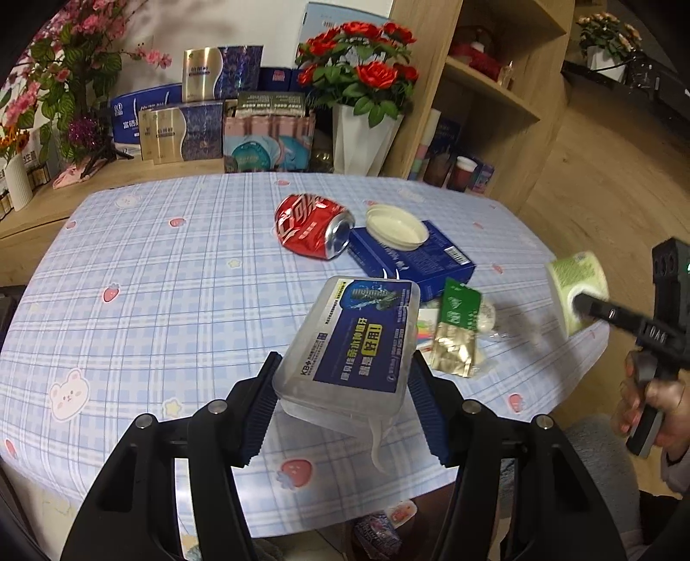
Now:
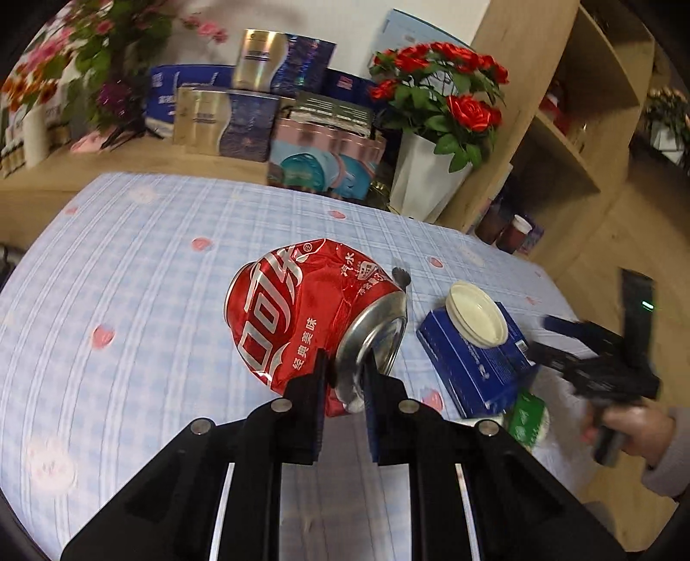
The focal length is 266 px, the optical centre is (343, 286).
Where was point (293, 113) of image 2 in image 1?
[237, 111]
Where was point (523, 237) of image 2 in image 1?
[470, 175]
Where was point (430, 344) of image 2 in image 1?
[356, 254]
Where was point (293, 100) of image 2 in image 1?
[235, 101]
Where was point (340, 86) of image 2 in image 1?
[275, 80]
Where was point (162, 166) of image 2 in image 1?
[137, 179]
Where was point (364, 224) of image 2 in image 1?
[305, 185]
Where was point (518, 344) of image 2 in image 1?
[446, 249]
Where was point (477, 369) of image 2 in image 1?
[394, 263]
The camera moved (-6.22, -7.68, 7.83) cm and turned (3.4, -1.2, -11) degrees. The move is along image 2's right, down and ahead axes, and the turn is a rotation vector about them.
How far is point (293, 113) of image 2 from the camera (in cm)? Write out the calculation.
In image 1: (237, 111)
Lens distortion: too large to triangulate
Depth by eye ~ 47.7 cm
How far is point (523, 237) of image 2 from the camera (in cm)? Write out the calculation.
In image 1: (470, 175)
Lens distortion: too large to triangulate
Depth by eye ~ 63.4 cm
